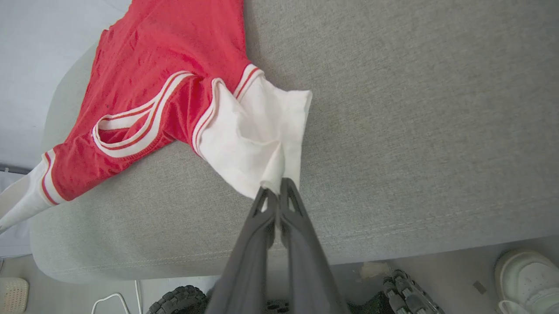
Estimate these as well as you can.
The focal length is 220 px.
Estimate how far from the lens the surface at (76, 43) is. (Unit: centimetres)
62 centimetres

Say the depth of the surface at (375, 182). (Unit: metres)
0.15 metres

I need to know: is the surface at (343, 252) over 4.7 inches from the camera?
Yes

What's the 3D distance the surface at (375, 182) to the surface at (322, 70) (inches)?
4 inches

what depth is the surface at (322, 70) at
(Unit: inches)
7 inches

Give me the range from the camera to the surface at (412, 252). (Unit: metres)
0.15 metres

